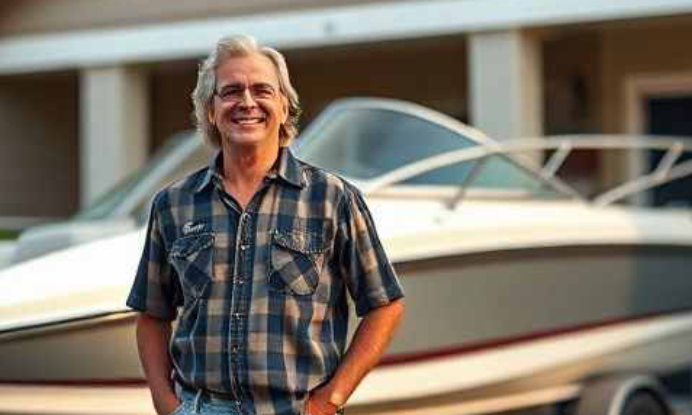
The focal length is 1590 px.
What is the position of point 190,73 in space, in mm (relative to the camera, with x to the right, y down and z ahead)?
(-1187, -1027, 12098)

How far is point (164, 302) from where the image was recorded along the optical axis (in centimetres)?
392

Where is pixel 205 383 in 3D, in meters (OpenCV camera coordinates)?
(-0.33, 0.41, 3.69)

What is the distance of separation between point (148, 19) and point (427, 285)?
4.69m

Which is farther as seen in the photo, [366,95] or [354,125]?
[366,95]

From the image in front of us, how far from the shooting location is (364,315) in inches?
150

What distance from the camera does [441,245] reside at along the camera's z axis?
6.60 m

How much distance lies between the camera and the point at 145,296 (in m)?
3.91

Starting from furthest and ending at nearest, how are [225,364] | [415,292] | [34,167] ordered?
[34,167] > [415,292] > [225,364]

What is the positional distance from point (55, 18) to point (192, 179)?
7434mm

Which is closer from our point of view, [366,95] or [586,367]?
[586,367]

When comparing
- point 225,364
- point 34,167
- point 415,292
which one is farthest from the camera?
point 34,167

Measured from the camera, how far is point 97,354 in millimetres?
5663

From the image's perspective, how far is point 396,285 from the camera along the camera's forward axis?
12.6 feet

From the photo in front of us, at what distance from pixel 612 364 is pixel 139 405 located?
2914mm

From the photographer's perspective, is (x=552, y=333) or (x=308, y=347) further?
(x=552, y=333)

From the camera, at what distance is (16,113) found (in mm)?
11862

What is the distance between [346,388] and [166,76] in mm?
9548

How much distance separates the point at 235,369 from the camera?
3.65 m

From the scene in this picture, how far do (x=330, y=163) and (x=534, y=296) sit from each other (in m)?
1.15

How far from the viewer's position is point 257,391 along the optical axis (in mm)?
3635

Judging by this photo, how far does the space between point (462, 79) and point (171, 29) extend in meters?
2.54

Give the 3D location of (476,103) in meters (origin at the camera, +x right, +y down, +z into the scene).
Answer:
(0.79, -0.63, 9.70)
